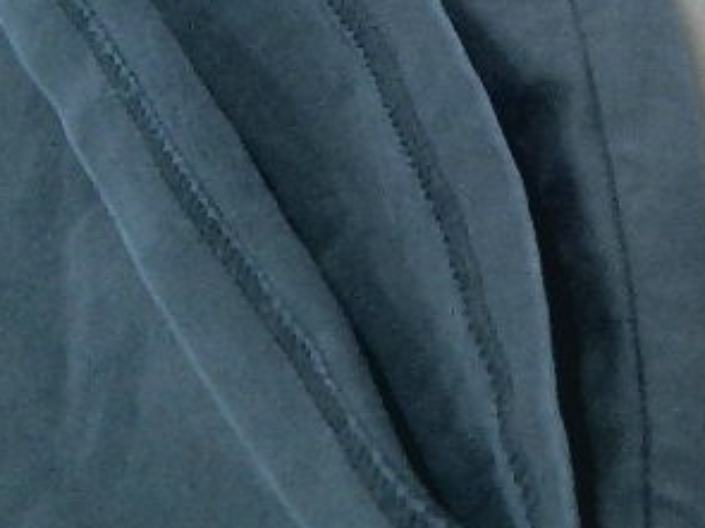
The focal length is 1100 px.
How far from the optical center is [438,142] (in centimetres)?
20.4

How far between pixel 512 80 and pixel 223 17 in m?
0.062

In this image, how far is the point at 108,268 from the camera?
0.769ft

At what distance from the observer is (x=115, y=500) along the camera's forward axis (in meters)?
0.232

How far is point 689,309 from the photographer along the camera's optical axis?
18.8 cm

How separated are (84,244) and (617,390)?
115 mm

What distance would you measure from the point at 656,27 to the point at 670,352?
0.194 feet

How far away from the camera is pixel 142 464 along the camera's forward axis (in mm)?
230

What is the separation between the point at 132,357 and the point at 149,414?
12 millimetres

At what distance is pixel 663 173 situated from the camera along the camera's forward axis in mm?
192

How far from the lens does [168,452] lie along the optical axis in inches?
8.95

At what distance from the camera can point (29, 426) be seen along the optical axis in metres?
0.242

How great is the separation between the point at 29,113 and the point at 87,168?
23 mm

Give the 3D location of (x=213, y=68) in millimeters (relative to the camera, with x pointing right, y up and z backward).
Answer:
(-28, 39, -225)

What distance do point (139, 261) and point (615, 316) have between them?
0.094m

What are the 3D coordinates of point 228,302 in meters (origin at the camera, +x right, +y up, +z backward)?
(-0.023, -0.007, -0.216)

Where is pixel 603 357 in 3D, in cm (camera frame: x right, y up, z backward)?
(4.4, -1.6, -19.2)

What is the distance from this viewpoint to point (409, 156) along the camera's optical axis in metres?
0.207
